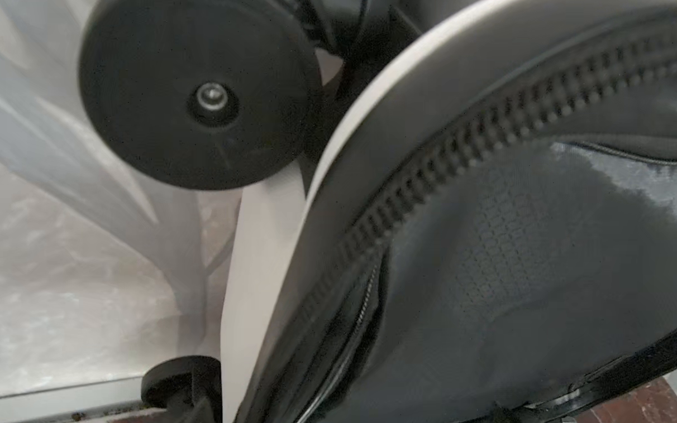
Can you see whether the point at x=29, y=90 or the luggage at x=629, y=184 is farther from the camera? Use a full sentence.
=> Between the point at x=29, y=90 and the luggage at x=629, y=184, the more distant from the lens is the point at x=29, y=90.
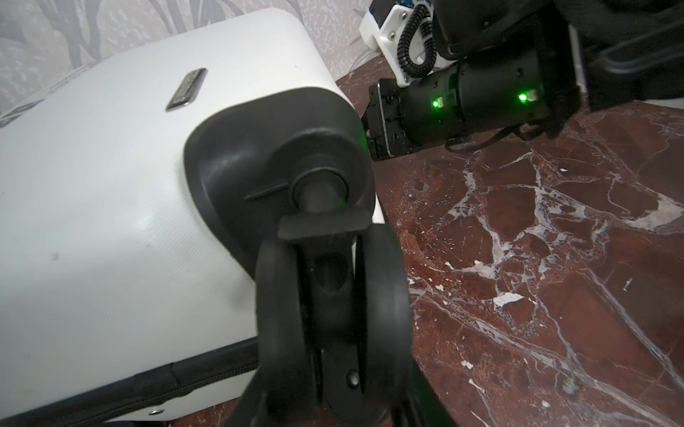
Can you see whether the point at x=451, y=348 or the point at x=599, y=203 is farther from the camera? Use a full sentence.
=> Between the point at x=451, y=348 and the point at x=599, y=203, the more distant from the lens is the point at x=599, y=203.
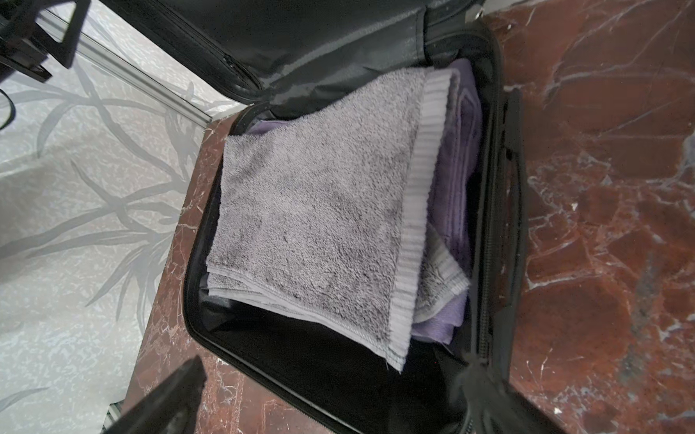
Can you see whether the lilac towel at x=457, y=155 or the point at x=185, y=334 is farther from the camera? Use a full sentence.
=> Between the lilac towel at x=457, y=155 and the point at x=185, y=334, the more distant from the lens is the point at x=185, y=334.
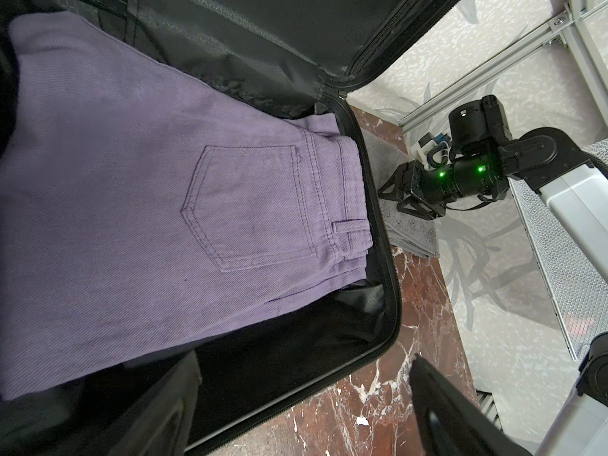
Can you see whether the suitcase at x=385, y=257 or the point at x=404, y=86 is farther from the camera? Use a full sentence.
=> Between the suitcase at x=385, y=257 and the point at x=404, y=86, the more distant from the lens is the point at x=404, y=86.
